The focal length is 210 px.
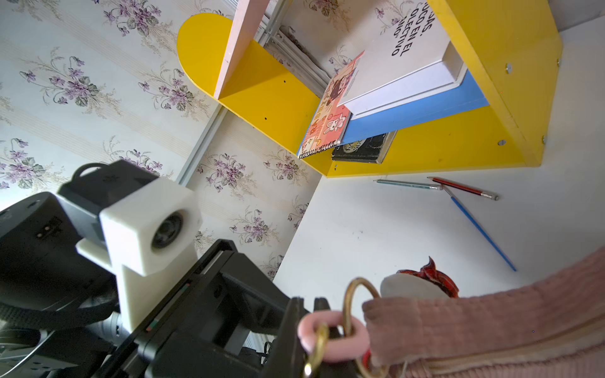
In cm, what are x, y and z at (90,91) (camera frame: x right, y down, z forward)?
(-53.6, -22.5, 53.0)

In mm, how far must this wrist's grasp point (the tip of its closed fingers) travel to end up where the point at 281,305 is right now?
49

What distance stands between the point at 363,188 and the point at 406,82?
0.286 metres

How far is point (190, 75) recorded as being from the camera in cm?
51.6

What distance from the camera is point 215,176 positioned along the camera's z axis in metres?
0.675

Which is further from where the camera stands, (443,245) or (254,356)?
(254,356)

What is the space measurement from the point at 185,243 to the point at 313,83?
76.6 centimetres

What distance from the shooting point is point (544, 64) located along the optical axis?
0.946ft

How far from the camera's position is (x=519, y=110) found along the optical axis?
24.9 centimetres

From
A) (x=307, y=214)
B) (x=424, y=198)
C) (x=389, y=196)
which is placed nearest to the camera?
(x=424, y=198)

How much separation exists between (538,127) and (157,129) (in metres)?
0.793

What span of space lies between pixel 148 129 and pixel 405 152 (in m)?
0.673

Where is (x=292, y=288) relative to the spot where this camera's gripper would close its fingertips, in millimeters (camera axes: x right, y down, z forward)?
(-35, 221, 520)

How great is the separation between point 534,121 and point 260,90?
1.858 feet

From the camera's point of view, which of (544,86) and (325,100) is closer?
(544,86)

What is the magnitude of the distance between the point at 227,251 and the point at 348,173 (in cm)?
49.7

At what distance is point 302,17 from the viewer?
2.034 feet

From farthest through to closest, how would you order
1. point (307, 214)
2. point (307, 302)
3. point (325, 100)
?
point (307, 214) → point (325, 100) → point (307, 302)

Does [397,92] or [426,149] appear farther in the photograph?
[426,149]

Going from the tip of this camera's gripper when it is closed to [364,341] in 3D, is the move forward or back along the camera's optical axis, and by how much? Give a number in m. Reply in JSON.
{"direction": "back", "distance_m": 0.027}

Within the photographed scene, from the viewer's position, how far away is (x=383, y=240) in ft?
1.414

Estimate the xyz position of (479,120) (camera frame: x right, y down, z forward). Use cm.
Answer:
(30.5, -10.9, 37.0)

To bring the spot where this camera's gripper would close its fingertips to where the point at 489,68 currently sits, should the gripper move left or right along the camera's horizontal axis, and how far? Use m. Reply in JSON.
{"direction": "right", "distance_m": 0.186}

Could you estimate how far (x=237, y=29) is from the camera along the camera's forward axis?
0.983 feet

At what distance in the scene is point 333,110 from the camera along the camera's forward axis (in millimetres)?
550

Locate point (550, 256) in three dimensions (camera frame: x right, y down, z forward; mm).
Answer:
(279, 73, 240)

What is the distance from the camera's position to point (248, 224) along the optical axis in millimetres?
730
